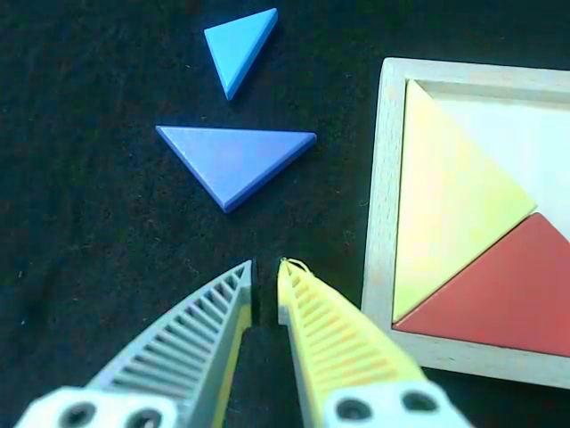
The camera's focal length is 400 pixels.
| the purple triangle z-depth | 16cm. |
